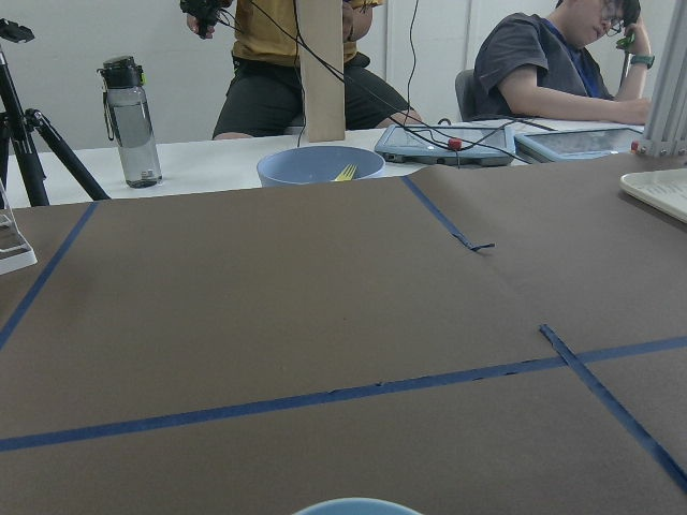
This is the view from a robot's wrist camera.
Which is closest to the camera between the spot at pixel [82, 451] and the spot at pixel [45, 276]?
Options: the spot at pixel [45, 276] | the spot at pixel [82, 451]

the spot at pixel [82, 451]

Which of these two is further from the camera: the spot at pixel [273, 19], the spot at pixel [462, 60]?
Options: the spot at pixel [462, 60] | the spot at pixel [273, 19]

the spot at pixel [462, 60]

Given 90 cm, is the spot at pixel [398, 336] nearer the camera than that?
Options: No | Yes

Yes

How far does the camera sit from the spot at pixel [352, 319]?
Options: 39 cm | 21 cm

39 cm

